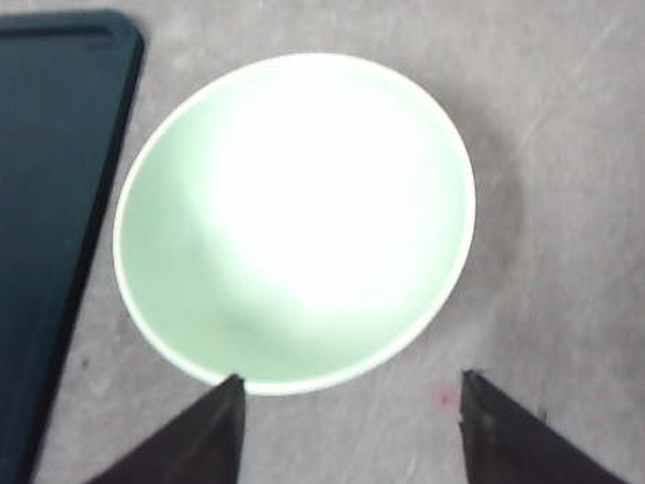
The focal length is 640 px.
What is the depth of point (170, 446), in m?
0.10
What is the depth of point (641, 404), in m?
0.24
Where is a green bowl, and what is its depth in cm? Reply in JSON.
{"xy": [295, 218], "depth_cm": 30.4}
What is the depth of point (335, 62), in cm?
26.6
